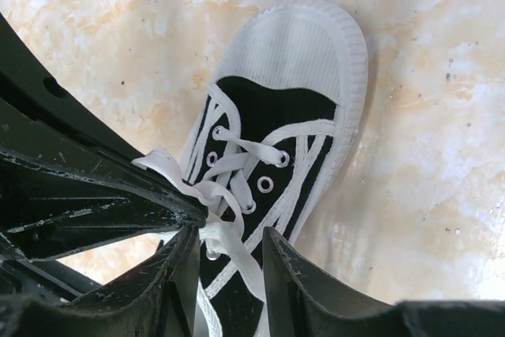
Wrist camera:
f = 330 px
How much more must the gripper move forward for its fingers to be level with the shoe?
~5.2 centimeters
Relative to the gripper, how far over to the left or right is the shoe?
2.3 centimeters right
